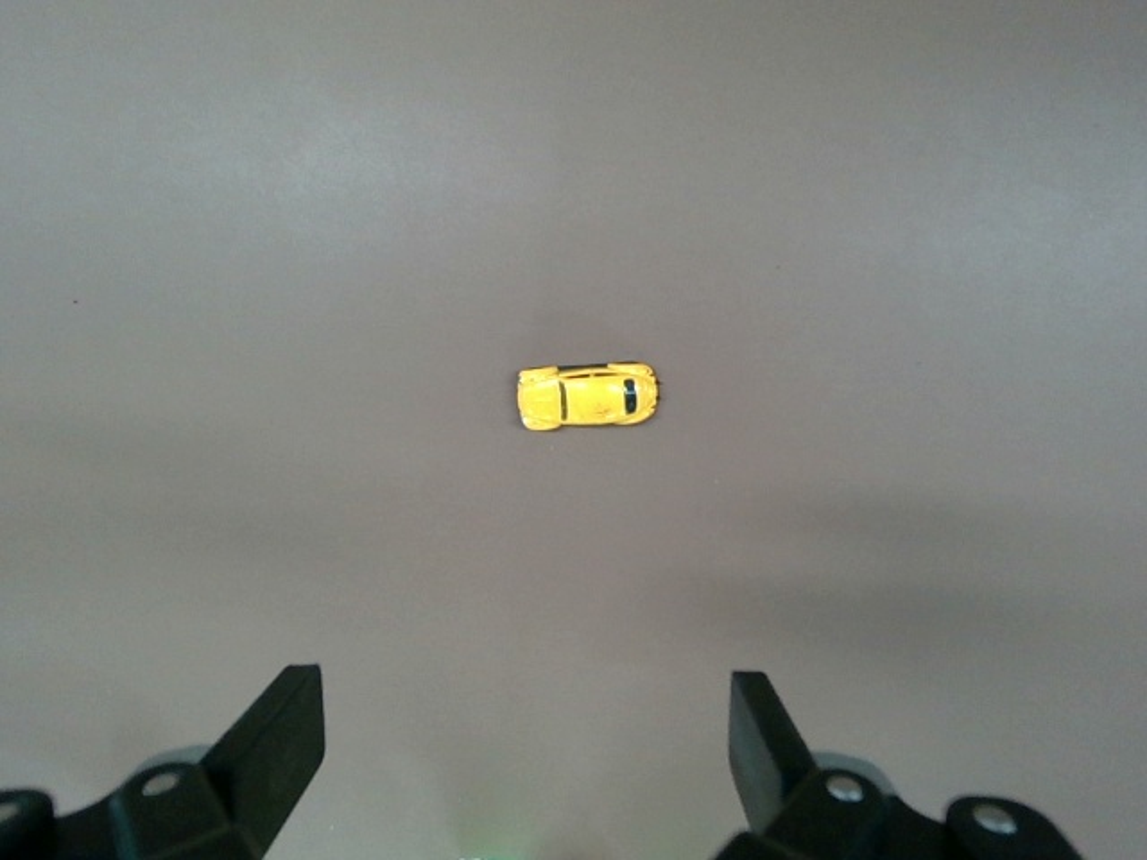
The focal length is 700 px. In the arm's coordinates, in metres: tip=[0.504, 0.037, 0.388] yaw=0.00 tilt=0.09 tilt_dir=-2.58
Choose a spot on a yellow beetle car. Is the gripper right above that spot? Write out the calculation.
Yellow beetle car: pixel (583, 393)
Going straight down, the gripper lands at: (596, 427)
Gap right in the picture ≈ -0.008 m
Gap up in the picture ≈ 0.031 m
Picture right, in the arm's axes = (cos(yaw), sin(yaw)) = (cos(0.00), sin(0.00)) = (1.000, 0.000)
Picture up, in the arm's axes = (-sin(yaw), cos(yaw)) = (0.000, 1.000)
Move = gap right * picture right + gap up * picture up = -0.008 * (1.000, 0.000) + 0.031 * (0.000, 1.000) = (-0.008, 0.031) m
New position = tip + move = (0.504, 0.037) + (-0.008, 0.031) = (0.496, 0.068) m
Length of the move = sqrt((-0.008)^2 + 0.031^2) = 0.032 m
Lined up (within 0.02 m)? 0.032 >= 0.02, so no
